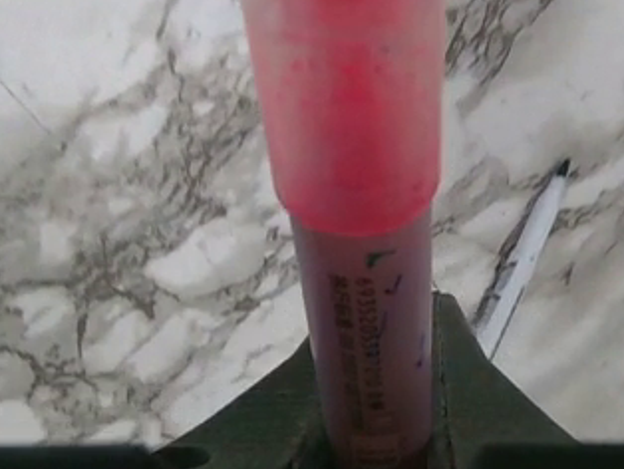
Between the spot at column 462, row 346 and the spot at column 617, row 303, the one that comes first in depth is the spot at column 462, row 346.
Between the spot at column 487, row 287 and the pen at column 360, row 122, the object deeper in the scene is the spot at column 487, row 287.
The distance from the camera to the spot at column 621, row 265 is 10.5 inches.
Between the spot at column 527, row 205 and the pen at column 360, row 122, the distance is 8.5 inches.
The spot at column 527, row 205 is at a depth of 10.3 inches.
